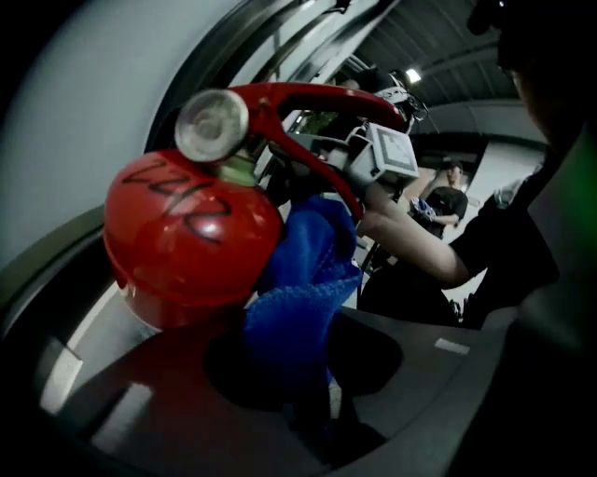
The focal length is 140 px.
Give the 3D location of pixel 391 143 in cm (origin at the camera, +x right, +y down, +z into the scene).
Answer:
(10.7, -10.9, 12.7)

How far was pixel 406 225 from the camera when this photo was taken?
0.156 meters

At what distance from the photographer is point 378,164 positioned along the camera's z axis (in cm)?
12.5

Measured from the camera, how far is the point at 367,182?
132 mm

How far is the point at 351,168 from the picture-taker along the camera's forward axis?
0.426ft

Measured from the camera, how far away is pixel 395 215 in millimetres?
155

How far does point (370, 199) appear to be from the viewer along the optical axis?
0.495 feet

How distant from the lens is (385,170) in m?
0.129

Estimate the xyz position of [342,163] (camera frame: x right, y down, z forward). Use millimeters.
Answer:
(52, -86, 150)

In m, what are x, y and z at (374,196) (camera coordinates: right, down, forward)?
(0.089, -0.048, 0.149)

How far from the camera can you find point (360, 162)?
0.421ft

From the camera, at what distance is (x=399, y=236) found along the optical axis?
160mm
